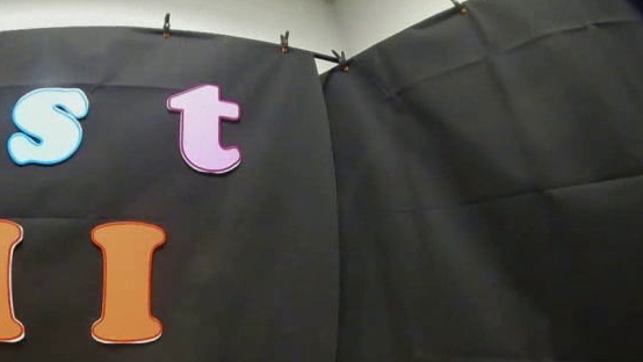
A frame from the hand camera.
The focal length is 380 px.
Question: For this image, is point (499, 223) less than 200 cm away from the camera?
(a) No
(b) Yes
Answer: b

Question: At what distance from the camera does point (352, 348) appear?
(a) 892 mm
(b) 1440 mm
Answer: a

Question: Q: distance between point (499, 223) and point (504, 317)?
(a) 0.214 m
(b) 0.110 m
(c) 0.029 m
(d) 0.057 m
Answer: a

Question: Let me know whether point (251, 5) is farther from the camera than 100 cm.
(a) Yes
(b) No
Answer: a

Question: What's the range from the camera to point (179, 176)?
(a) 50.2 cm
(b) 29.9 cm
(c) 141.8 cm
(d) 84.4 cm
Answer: d

